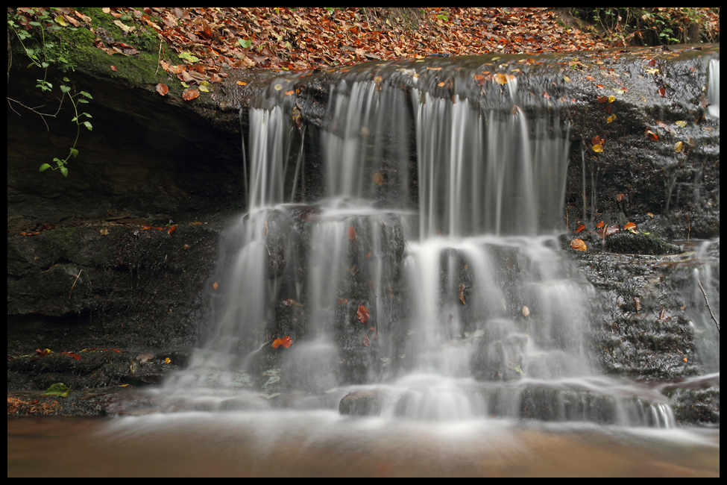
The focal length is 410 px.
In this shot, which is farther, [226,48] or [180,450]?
[226,48]

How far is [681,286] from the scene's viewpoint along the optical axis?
12.0 feet

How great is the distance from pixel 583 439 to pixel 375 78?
4159 mm

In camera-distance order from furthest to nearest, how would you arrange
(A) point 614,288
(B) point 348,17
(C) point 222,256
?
(B) point 348,17 → (C) point 222,256 → (A) point 614,288

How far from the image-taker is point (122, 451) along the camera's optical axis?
2.60m

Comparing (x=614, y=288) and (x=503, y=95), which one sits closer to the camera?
(x=614, y=288)

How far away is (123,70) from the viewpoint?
434 cm

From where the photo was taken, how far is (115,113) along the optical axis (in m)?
4.55

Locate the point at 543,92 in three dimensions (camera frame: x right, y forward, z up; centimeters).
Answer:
(205, 461, 170)

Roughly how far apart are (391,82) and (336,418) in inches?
147

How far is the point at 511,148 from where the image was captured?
186 inches

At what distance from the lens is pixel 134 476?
2.30 m

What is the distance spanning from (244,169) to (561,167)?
12.7 ft

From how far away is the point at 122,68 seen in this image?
434 centimetres

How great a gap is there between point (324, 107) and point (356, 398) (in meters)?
3.40

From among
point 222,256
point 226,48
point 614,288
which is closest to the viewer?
point 614,288

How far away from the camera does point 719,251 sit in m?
4.02

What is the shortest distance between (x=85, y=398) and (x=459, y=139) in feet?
14.7

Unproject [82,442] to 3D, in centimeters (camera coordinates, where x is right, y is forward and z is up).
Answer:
(-190, 274, -135)

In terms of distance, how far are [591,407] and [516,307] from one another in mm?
1132

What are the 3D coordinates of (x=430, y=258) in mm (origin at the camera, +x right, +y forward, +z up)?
(706, 4266, -169)

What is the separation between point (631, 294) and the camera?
3.71 metres

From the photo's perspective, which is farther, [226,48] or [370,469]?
[226,48]
